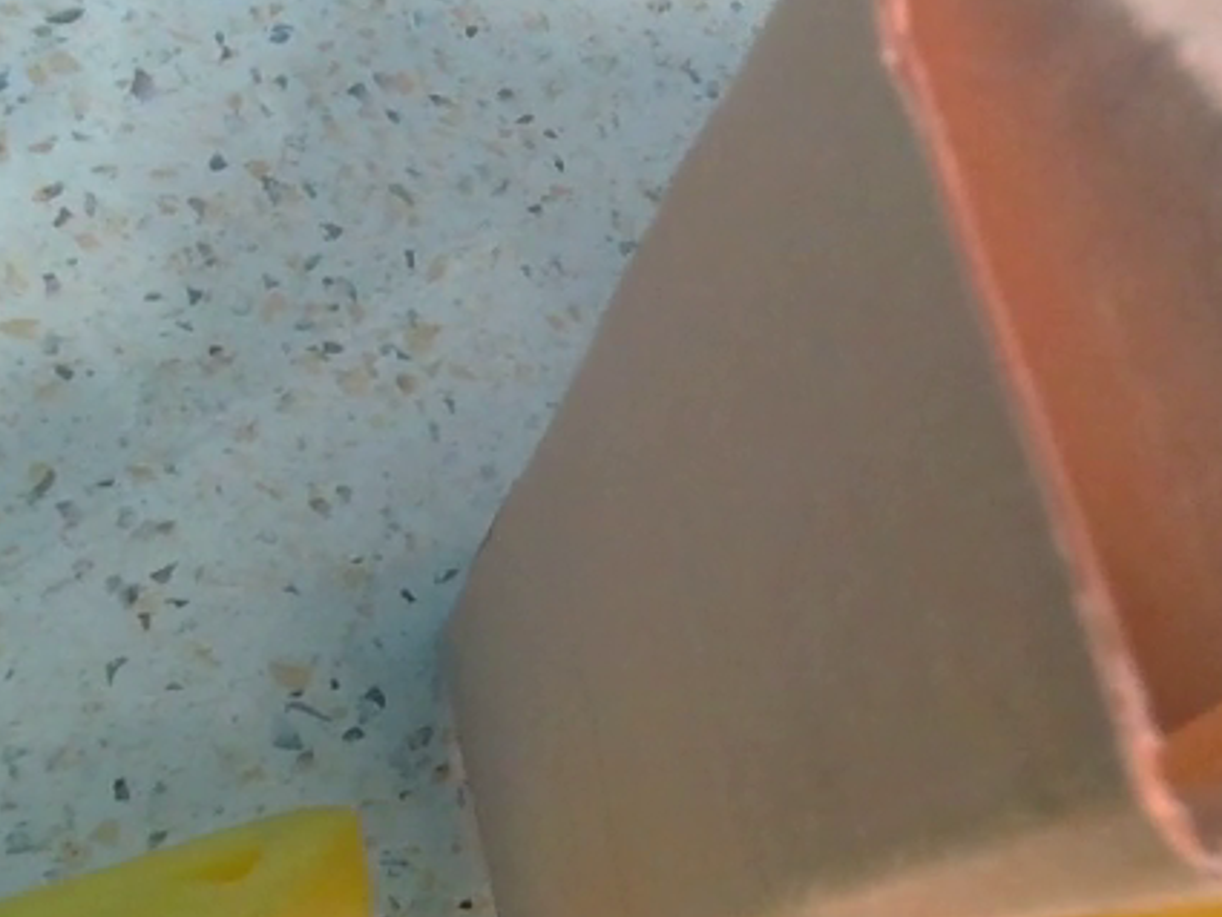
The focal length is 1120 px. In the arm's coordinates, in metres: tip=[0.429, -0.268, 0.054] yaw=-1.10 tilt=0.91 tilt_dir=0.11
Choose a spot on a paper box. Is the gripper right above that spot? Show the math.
Paper box: at (1071, 337)
Where the gripper would land: (641, 869)
Offset right in the image ≈ -0.006 m (measured in the arm's xy plane; from this camera angle, the point appears right of the landing spot)
Offset up in the image ≈ 0.022 m
Image right, in the arm's axes = (cos(yaw), sin(yaw)) = (cos(-1.10), sin(-1.10)) = (0.454, -0.891)
Image up, in the arm's axes = (-sin(yaw), cos(yaw)) = (0.891, 0.454)
Move = offset right × image right + offset up × image up = -0.006 × (0.454, -0.891) + 0.022 × (0.891, 0.454) = (0.017, 0.015) m
Target = tip + move = (0.429, -0.268) + (0.017, 0.015) = (0.446, -0.253) m
Distance to move = √(0.017² + 0.015²) = 0.023 m
Lined up (within 0.02 m)? 0.023 ≥ 0.02, so no
